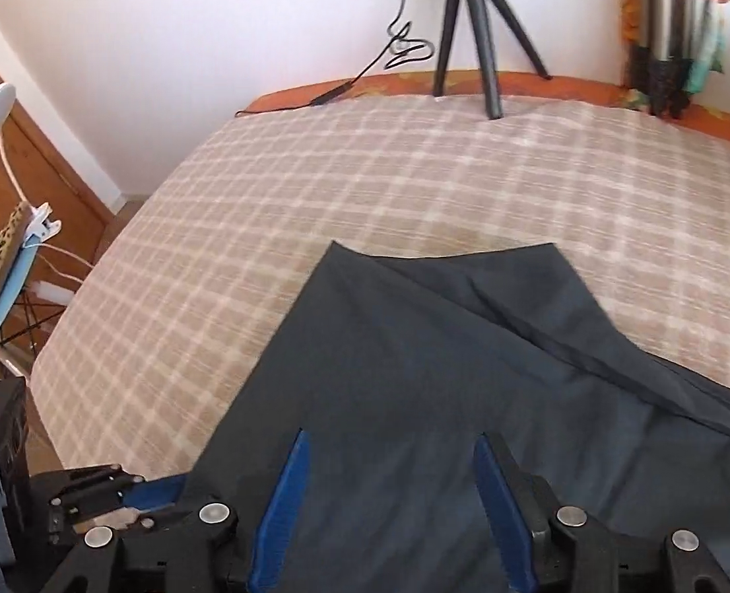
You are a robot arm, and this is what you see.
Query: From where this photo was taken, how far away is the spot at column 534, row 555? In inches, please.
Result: 2
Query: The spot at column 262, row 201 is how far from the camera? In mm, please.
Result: 415
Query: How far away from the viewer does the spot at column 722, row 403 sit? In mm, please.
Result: 131
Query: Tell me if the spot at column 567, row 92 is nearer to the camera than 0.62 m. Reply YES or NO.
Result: YES.
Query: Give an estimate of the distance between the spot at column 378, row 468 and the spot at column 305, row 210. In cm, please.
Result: 25
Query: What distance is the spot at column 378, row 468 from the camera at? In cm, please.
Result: 20
